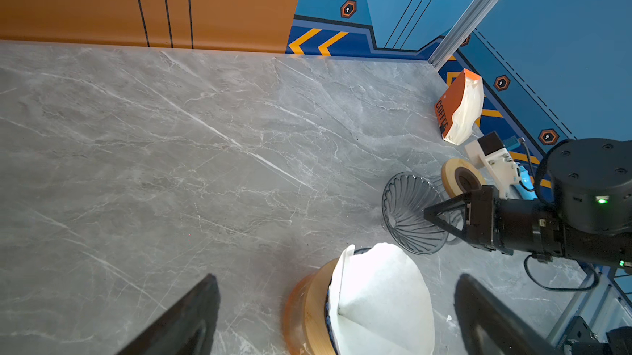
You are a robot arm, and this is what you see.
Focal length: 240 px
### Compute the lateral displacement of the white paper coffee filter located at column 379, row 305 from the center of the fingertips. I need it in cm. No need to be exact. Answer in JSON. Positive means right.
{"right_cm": 4}

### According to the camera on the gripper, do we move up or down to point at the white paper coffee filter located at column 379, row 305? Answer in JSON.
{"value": "down"}

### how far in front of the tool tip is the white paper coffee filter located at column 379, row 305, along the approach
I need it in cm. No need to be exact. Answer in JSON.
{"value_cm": 9}

